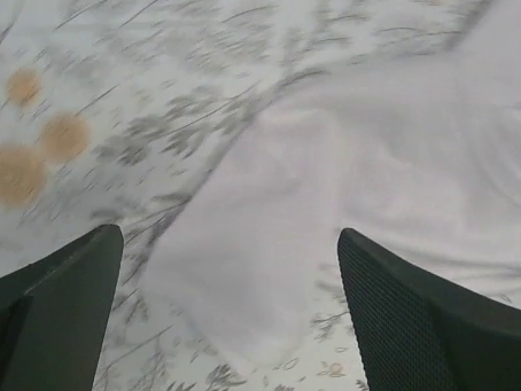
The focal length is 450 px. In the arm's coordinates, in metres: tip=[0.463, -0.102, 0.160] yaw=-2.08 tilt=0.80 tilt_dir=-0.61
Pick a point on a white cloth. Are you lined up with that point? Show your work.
White cloth: at (463, 157)
Spot straight below the gripper: (206, 192)
Gap right in the picture ≈ 0.173 m
Gap up in the picture ≈ 0.023 m
Picture right, in the arm's axes = (cos(yaw), sin(yaw)) = (cos(-2.08), sin(-2.08)) = (-0.487, -0.873)
Picture up, in the arm's axes = (-sin(yaw), cos(yaw)) = (0.873, -0.487)
Move = gap right × picture right + gap up × picture up = 0.173 × (-0.487, -0.873) + 0.023 × (0.873, -0.487) = (-0.064, -0.162) m
Goal = tip + move = (0.463, -0.102) + (-0.064, -0.162) = (0.399, -0.264) m
Length of the move = √((-0.064)² + (-0.162)²) = 0.174 m
Lined up (within 0.02 m)? 0.174 ≥ 0.02, so no
